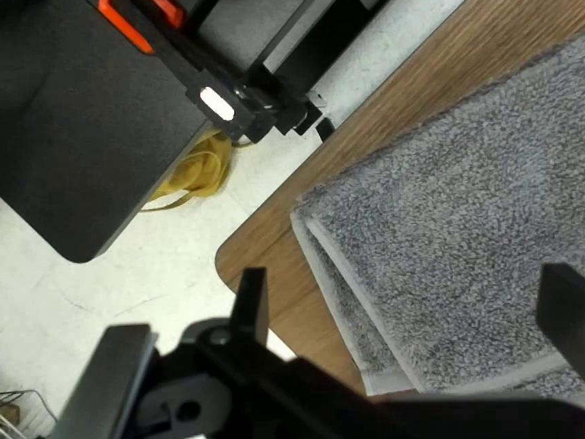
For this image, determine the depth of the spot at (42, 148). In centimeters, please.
33.0 cm.
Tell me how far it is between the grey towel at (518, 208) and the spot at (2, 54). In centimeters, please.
31.4 cm.
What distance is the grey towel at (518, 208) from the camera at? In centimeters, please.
24.6 cm.
